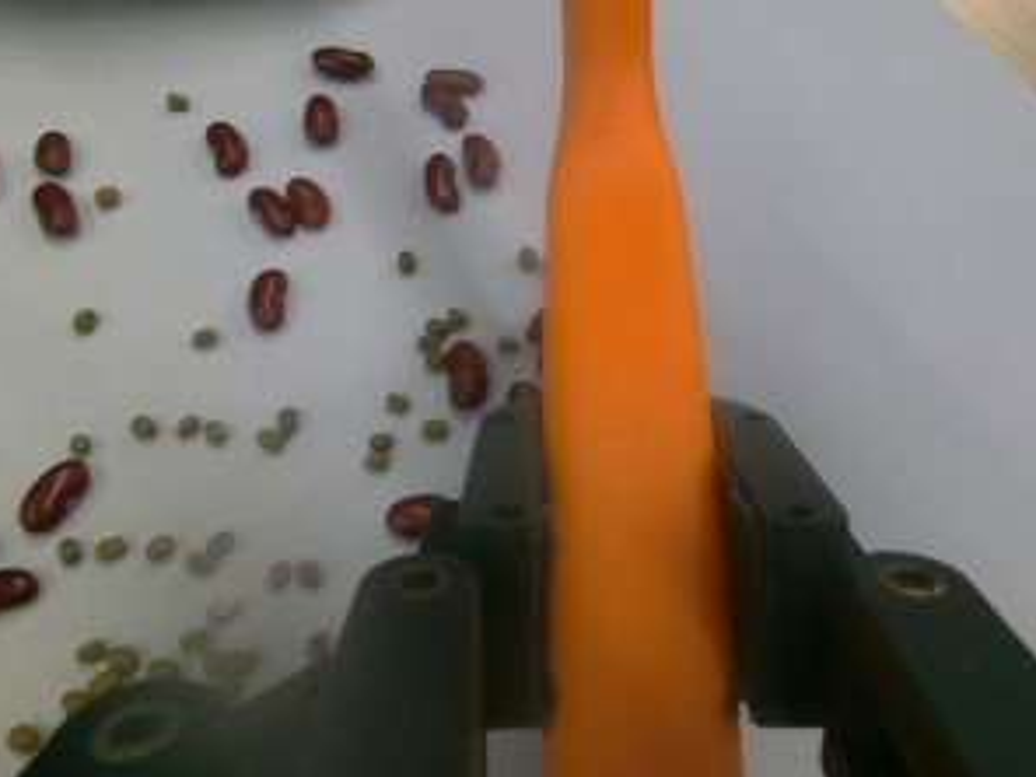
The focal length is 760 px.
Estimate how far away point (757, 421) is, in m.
0.10
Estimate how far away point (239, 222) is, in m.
0.18
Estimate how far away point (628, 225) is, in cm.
9.2
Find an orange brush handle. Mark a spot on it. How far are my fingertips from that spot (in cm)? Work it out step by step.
Where the fingertips would meet: at (615, 462), depth ~ 11.2 cm
Orange brush handle: at (642, 733), depth ~ 7.5 cm
Forward = object depth - fingertip depth = 7.5 - 11.2 = -3.7 cm
Right of the fingertips ~ 0.0 cm
Down from the fingertips ~ 2.5 cm
Total distance = sqrt(forward**2 + right**2 + down**2) = sqrt((-3.7)**2 + 0.0**2 + 2.5**2) = 4.5 cm
